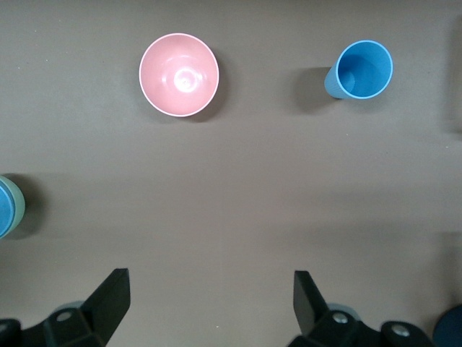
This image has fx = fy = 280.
| tool-frame planar gripper move to the bowl at (178, 66) (inches) | 3.3 left and 8.4 up |
| the bowl at (178, 66) depth estimate (inches) | 19.8 |
